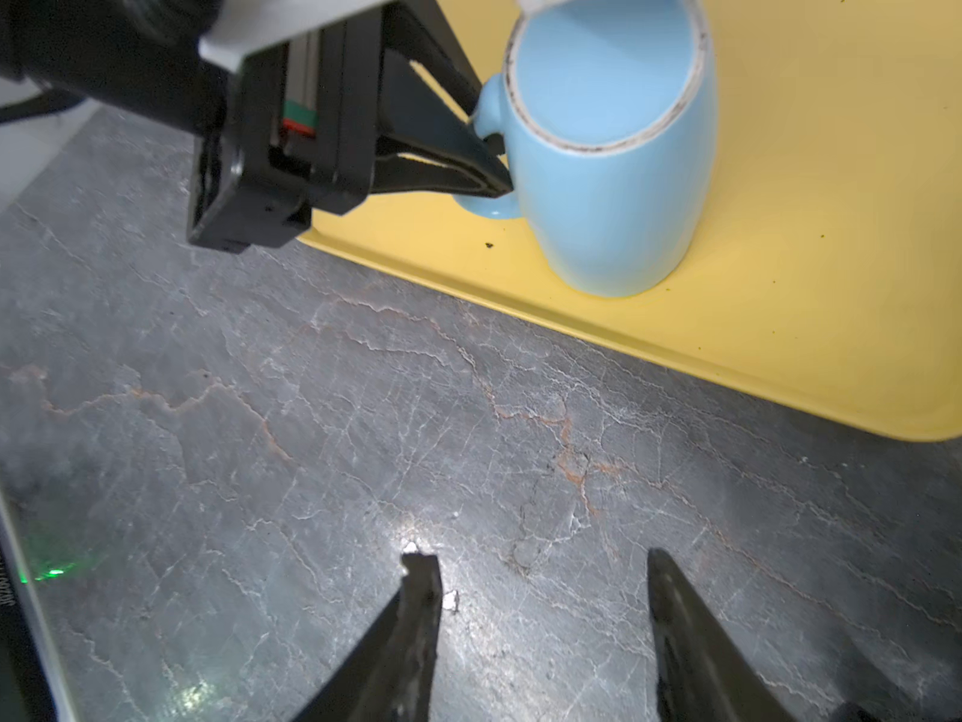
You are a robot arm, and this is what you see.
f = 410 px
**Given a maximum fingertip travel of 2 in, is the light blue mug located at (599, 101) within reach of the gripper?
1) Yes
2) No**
2)

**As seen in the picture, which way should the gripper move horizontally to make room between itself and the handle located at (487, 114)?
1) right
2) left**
1)

